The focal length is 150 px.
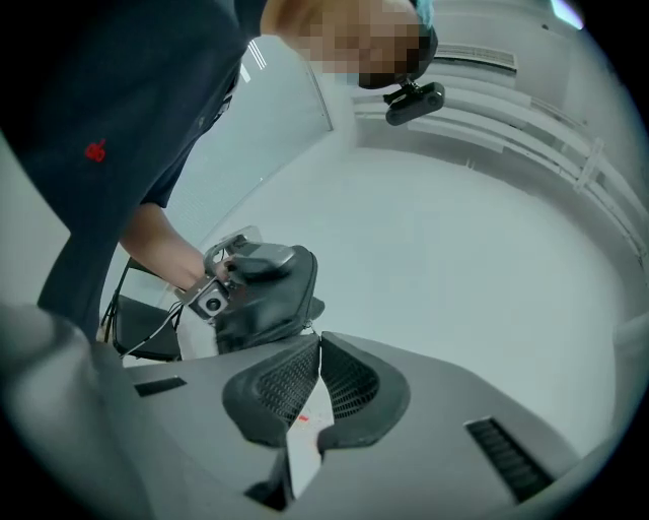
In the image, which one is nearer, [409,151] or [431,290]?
[431,290]

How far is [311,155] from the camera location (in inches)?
47.90

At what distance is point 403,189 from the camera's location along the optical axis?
941 mm

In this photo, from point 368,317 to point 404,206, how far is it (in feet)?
2.289

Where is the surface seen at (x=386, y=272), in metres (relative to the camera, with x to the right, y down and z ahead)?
(0.308, 0.069, 0.697)

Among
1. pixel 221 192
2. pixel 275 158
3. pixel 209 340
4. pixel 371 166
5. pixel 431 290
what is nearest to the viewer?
pixel 431 290

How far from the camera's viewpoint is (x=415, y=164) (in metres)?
1.052

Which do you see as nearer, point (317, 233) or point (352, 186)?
point (317, 233)

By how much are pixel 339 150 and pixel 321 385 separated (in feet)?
6.074

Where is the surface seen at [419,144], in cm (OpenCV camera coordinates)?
(100.0, -117.0, 120.9)

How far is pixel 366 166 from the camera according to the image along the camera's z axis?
4.009 ft

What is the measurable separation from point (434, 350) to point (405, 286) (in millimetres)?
295

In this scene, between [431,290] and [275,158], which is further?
[275,158]

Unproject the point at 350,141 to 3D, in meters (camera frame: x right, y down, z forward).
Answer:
(0.305, -1.264, 1.414)

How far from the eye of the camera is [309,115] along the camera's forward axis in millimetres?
1019

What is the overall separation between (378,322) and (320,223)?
0.687 m

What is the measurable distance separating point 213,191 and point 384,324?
1268 mm

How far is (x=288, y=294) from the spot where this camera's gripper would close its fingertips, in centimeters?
3.6

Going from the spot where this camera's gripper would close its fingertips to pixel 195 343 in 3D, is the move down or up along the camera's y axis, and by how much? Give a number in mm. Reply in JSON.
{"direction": "down", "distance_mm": 479}

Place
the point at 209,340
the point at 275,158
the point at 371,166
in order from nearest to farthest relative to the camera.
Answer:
the point at 209,340
the point at 275,158
the point at 371,166

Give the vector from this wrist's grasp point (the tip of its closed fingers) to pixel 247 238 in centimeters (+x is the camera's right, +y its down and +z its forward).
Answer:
(-9.9, -8.2, 9.8)

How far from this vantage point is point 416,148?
1176 mm

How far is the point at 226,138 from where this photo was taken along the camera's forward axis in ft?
2.473

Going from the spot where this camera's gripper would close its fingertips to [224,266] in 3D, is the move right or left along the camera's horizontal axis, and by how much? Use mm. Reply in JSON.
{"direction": "left", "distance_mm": 123}

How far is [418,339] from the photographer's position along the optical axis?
0.510 meters

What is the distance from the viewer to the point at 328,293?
74.1 cm

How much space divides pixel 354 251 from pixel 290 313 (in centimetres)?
73.1
